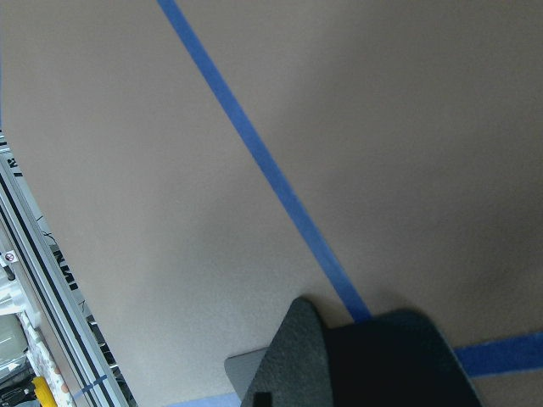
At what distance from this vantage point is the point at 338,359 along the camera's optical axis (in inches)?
6.48

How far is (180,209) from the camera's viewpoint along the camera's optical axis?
240 millimetres

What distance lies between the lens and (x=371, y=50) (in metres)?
0.120

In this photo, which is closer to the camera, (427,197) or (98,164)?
(427,197)

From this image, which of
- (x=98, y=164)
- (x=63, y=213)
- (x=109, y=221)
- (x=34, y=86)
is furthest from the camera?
(x=63, y=213)

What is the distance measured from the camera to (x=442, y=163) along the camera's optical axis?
115mm

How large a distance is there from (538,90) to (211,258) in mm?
180

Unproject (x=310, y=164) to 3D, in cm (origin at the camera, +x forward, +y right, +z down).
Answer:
(15.2, 1.5, -1.5)

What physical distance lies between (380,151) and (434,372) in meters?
0.079

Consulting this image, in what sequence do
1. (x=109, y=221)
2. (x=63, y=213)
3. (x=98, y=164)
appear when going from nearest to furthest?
(x=98, y=164)
(x=109, y=221)
(x=63, y=213)

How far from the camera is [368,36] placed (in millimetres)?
119

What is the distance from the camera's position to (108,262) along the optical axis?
0.380 m

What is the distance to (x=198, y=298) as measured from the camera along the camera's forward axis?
26.0cm

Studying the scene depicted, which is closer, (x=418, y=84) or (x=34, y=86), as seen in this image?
(x=418, y=84)

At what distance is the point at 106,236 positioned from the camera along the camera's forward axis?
14.08 inches

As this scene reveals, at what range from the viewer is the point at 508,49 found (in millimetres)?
95

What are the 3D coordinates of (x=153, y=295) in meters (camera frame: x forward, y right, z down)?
(0.318, -0.096, 0.076)

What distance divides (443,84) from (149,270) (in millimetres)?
260

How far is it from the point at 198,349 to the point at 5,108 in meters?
0.415

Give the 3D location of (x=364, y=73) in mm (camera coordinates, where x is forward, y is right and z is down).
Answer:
(124, 29, -41)

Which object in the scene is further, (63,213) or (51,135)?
(63,213)

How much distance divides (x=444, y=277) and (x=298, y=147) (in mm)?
70

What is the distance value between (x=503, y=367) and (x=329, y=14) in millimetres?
124
